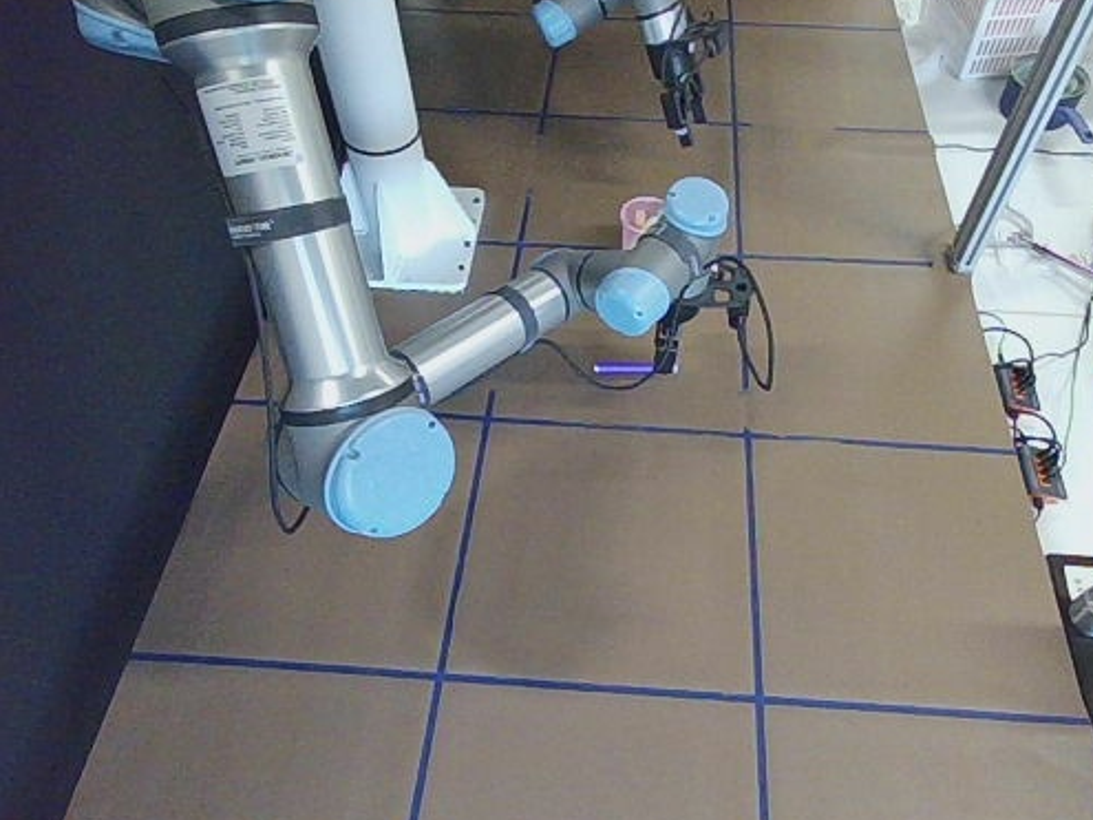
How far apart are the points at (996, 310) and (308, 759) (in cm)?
138.3
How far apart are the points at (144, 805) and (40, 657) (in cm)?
23.8
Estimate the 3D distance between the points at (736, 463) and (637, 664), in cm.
34.7
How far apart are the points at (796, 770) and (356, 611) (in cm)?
58.4
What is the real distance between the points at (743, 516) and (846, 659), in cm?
23.8
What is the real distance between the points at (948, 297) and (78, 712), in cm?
147.5
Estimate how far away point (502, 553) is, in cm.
112.2
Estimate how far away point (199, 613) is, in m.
1.070
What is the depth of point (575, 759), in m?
0.965
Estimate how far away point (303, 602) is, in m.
1.082
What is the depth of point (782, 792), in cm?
94.6
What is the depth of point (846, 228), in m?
1.509
